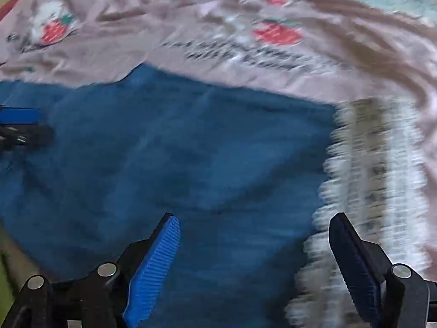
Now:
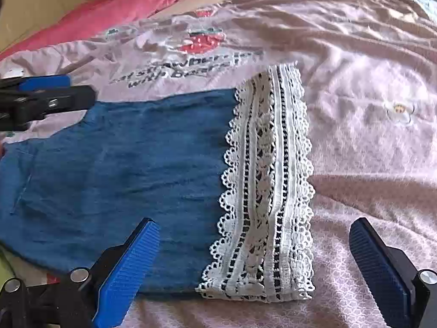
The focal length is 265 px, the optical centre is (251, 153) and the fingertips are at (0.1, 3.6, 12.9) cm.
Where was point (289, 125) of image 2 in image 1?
[406, 174]
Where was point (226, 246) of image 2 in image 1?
[307, 307]
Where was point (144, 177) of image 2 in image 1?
[203, 188]
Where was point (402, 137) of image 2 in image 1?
out of view
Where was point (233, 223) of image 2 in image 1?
[317, 276]
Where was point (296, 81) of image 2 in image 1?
[410, 123]
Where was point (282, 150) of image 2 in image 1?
[399, 202]
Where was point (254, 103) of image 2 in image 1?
[361, 133]
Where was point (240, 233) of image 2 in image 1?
[327, 292]
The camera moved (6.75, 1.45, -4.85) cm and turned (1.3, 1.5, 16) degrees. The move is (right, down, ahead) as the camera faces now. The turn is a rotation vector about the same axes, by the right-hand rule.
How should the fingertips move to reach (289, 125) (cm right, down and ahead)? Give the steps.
In image 1: (406, 174)
Lens distortion: too large to triangulate
Depth ≈ 20.0 cm
Right of the camera = (x - centre x) · depth / focal length = (289 - 251) · 20.0 / 265 = 2.9 cm
Down from the camera = (y - centre y) · depth / focal length = (125 - 153) · 20.0 / 265 = -2.1 cm
From the fingertips = (right, down, depth) - fingertips = (2.9, -2.1, 20.0) - (0.1, 3.6, 12.9) = (2.8, -5.7, 7.1) cm
Between the fingers? no
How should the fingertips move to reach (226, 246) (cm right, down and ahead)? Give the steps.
In image 1: (307, 307)
Lens distortion: too large to triangulate
Depth ≈ 16.3 cm
Right of the camera ≈ -1.6 cm
Down from the camera ≈ 6.0 cm
From the fingertips = (right, down, depth) - fingertips = (-1.6, 6.0, 16.3) - (0.1, 3.6, 12.9) = (-1.7, 2.4, 3.4) cm
Between the fingers? no
